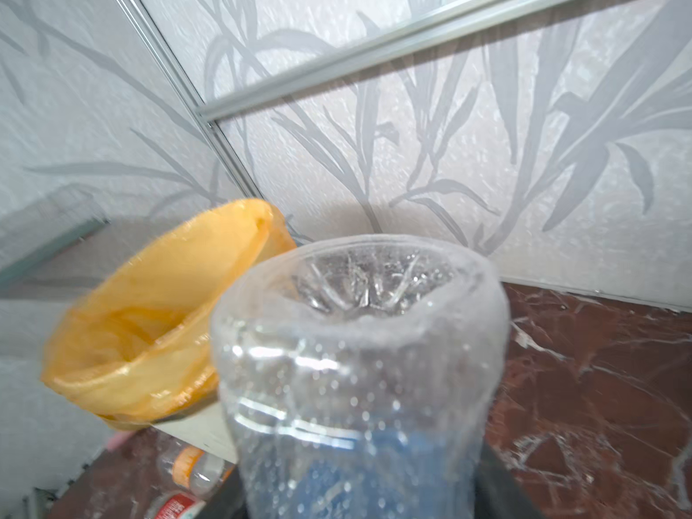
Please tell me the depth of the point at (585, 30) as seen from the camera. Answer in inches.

Approx. 11 inches.

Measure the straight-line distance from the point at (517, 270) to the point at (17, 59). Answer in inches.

Approx. 37 inches.

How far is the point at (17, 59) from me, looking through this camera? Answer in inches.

Approx. 22 inches.

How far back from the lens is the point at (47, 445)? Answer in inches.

Approx. 26 inches.

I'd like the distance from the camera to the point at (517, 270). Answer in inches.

Approx. 20 inches.

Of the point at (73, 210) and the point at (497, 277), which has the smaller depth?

The point at (497, 277).

